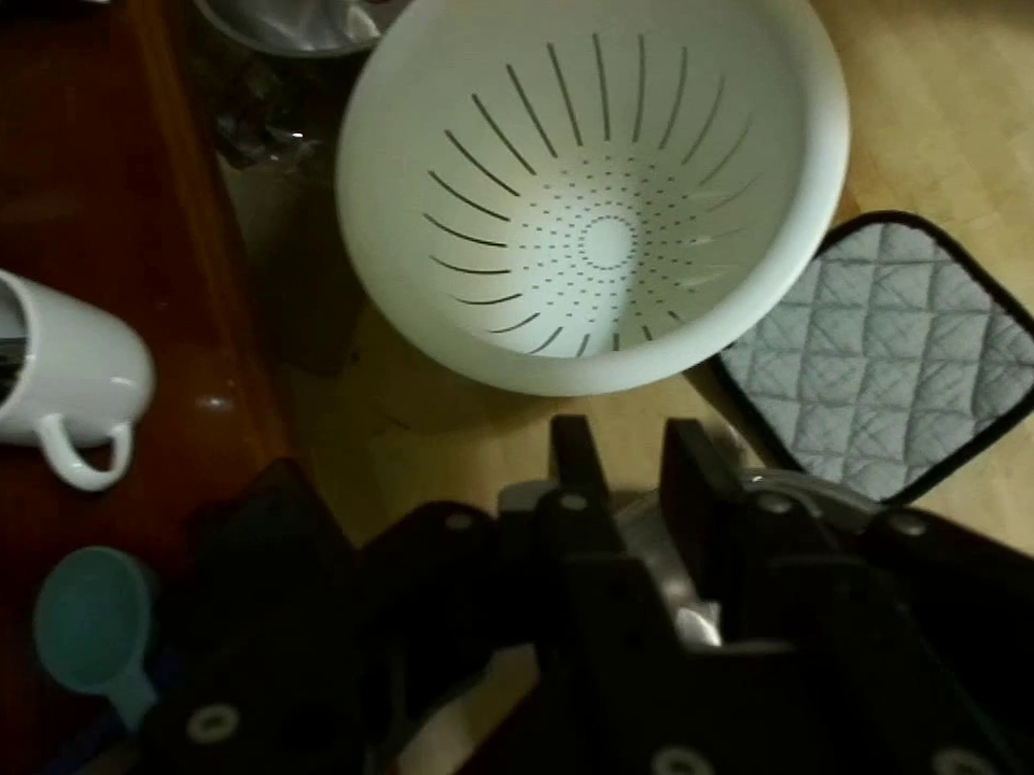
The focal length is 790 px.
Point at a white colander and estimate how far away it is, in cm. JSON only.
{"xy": [594, 146], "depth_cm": 55.0}
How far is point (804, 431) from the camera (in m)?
0.490
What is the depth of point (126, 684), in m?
0.393
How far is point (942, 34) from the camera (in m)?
0.516
